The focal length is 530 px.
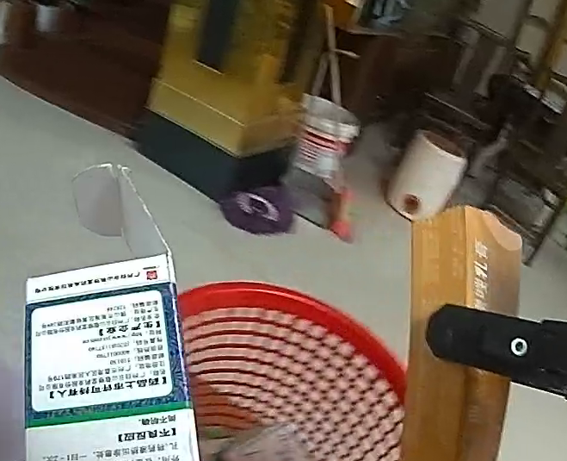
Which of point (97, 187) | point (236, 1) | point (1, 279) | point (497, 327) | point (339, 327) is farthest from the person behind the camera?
point (236, 1)

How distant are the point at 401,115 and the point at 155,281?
3988 millimetres

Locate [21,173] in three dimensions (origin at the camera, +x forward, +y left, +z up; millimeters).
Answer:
(1794, 951, 241)

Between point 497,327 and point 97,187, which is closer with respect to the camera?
point 97,187

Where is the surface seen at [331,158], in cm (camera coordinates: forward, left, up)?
(230.6, -21.9, 31.2)

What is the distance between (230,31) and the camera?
5.941ft

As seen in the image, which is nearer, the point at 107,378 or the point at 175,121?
the point at 107,378

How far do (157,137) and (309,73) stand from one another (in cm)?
67.8

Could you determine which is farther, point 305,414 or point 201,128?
point 201,128

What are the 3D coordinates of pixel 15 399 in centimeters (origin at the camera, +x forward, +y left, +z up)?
(25.9, 14.9, -9.3)

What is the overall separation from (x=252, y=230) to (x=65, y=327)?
1865mm

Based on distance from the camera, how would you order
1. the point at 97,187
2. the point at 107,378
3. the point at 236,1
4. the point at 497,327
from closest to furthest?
1. the point at 107,378
2. the point at 97,187
3. the point at 497,327
4. the point at 236,1

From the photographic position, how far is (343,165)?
2.831 m

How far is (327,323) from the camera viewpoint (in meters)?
0.389

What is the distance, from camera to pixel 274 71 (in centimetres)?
193.6

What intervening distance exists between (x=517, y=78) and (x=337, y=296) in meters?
2.303

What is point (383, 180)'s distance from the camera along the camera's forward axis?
9.465ft

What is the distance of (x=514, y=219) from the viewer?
313.5 cm

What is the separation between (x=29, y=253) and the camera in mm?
1458

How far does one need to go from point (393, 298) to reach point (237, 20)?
1134mm

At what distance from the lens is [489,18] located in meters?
4.532

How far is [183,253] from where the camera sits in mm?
1710
